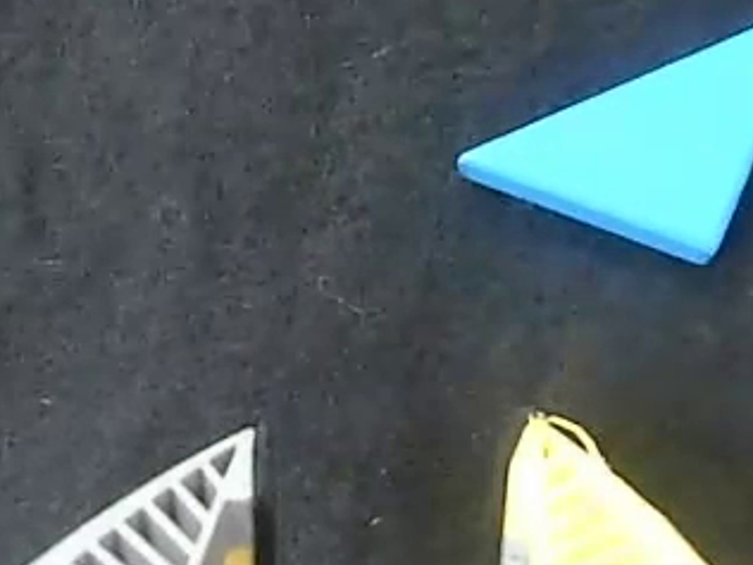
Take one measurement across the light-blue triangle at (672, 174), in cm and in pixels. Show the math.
Physical size ≈ 2.5 cm
Endpoints: (631, 80), (709, 259)
Size in pixels = √((709 − 631)² + (259 − 80)²) = 195 px
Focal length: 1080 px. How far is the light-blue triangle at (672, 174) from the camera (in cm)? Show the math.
Distance = focal length × physical size / size in pixels = 1080 × 2.5 / 195 = 13.8 cm
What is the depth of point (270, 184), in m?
0.152
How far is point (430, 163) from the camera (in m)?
0.148
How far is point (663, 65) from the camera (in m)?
0.143
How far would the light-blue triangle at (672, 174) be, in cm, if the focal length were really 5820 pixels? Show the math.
Distance = focal length × physical size / size in pixels = 5820 × 2.5 / 195 = 74.6 cm
